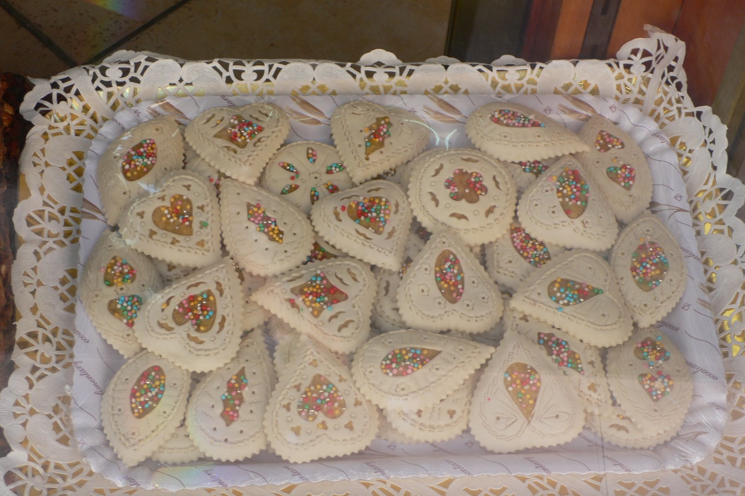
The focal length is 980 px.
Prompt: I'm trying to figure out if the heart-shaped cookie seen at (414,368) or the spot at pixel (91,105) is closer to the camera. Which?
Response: the heart-shaped cookie seen at (414,368)

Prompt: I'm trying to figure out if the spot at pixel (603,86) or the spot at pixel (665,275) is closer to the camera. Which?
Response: the spot at pixel (665,275)

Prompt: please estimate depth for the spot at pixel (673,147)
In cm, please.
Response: 74.9 cm

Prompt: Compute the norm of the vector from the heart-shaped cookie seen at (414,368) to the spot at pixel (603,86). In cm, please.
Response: 30.1 cm

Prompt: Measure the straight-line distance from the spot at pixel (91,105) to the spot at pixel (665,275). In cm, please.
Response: 43.5 cm

